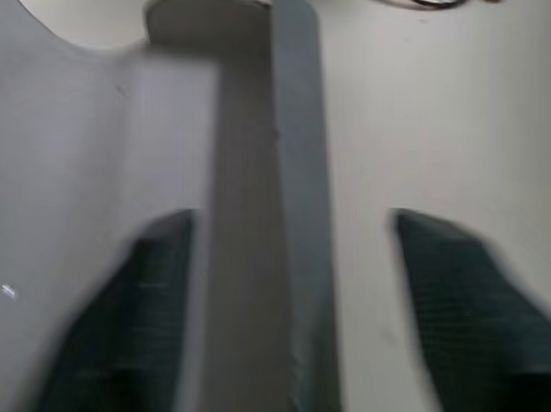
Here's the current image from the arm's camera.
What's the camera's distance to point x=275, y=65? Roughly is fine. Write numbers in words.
Thirteen centimetres.

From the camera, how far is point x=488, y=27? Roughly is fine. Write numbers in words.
Nineteen centimetres.

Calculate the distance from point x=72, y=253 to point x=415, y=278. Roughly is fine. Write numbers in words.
Nine centimetres.

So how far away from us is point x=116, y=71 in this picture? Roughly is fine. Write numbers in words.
Sixteen centimetres.

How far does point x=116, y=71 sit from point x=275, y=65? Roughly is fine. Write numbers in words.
Six centimetres.

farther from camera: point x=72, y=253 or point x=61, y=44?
Point x=61, y=44.

